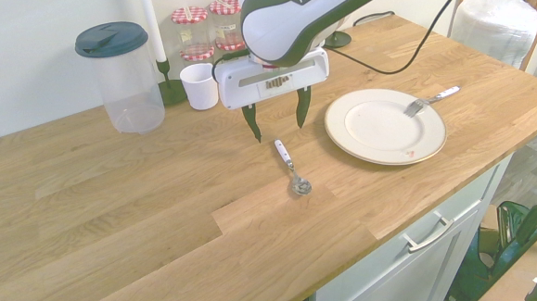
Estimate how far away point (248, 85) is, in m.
0.605
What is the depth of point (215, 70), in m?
0.581
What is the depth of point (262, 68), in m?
0.600
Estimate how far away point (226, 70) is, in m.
0.577
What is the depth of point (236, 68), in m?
0.580
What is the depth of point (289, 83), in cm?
63.9
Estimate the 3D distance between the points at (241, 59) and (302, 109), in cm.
16.6
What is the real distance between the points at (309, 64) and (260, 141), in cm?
17.4
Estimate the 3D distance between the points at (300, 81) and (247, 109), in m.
0.105
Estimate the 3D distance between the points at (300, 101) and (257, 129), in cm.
9.4
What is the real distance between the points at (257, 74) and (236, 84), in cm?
3.9
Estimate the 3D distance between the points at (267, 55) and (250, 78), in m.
0.169
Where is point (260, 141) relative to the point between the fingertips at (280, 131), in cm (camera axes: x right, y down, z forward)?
-3.7, 1.6, -2.5
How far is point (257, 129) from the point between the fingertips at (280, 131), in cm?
6.0
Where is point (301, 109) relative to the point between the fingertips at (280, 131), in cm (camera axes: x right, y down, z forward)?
4.1, -4.4, -2.1
